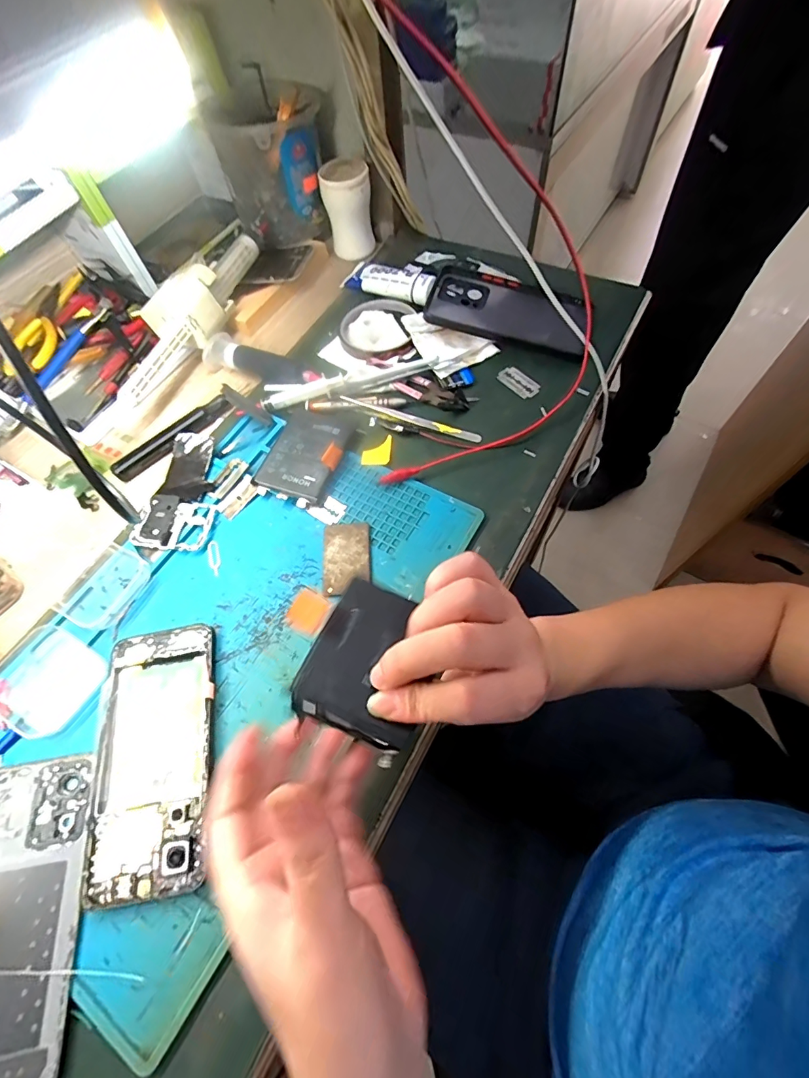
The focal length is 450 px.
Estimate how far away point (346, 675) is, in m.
0.234
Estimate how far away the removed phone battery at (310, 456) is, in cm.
40.3
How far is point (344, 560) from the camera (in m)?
0.353
